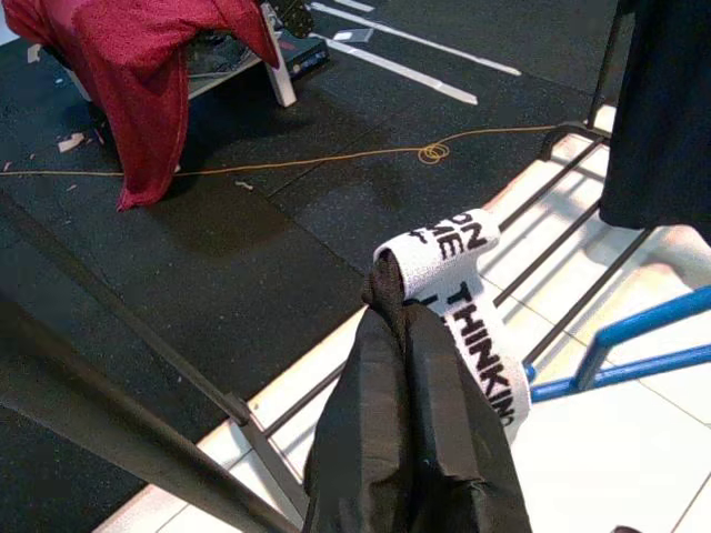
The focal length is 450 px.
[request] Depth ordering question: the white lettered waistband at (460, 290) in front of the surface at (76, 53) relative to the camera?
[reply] yes
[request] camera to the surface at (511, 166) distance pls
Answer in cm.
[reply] It's about 115.3 centimeters away.
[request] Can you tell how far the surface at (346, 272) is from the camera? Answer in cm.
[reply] The depth is 101.0 centimeters.
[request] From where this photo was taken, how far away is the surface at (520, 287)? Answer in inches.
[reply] It's roughly 36.4 inches from the lens.
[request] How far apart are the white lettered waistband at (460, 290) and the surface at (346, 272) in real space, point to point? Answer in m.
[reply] They're about 0.892 meters apart.
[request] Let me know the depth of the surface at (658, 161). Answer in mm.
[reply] I'd estimate 741 millimeters.
